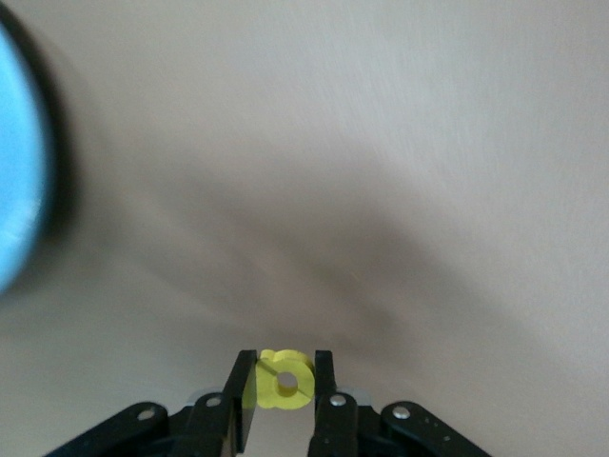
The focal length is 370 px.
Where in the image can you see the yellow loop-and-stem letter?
[284, 382]

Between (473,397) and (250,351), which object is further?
(473,397)

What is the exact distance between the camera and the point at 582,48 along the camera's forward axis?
157 millimetres

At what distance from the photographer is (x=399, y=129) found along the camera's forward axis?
17.3 cm

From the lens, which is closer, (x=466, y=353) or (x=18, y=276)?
(x=466, y=353)

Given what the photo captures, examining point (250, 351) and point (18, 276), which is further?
point (18, 276)

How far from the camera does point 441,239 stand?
18.2cm

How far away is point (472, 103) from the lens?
167 millimetres

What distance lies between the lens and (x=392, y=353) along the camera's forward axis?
7.77 inches

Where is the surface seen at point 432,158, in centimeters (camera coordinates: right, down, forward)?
(5.9, -3.5, 17.4)

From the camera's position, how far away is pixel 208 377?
21.6 cm

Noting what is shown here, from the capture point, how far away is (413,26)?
0.163 m

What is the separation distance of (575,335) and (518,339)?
0.027 m

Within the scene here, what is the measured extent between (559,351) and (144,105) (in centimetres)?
24.5

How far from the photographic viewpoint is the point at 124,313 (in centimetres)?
21.4

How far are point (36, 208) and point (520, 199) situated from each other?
236 millimetres

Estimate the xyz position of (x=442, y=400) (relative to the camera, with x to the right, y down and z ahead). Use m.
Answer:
(0.074, 0.091, 0.199)

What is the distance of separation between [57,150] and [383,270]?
185mm
